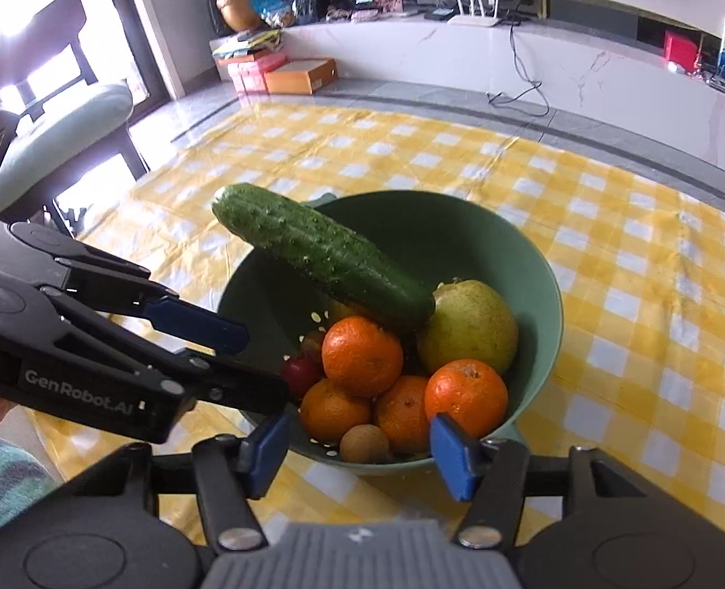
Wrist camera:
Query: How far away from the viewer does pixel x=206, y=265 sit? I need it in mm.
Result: 391
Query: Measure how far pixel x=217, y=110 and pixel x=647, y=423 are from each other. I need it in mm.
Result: 2281
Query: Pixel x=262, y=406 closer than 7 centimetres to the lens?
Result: no
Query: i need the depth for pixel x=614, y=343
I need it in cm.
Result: 26.5
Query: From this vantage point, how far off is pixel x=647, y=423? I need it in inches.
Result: 8.6
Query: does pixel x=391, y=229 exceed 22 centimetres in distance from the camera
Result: yes
